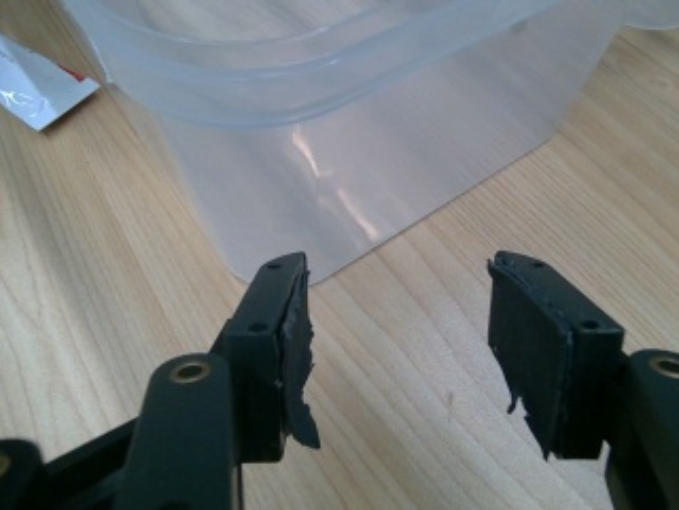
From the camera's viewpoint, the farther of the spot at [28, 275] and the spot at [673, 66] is the spot at [673, 66].
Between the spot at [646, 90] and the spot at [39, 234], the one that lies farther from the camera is the spot at [646, 90].
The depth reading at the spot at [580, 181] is 7.8in.
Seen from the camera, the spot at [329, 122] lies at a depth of 8.3in.
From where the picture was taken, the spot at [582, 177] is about 7.9in away.
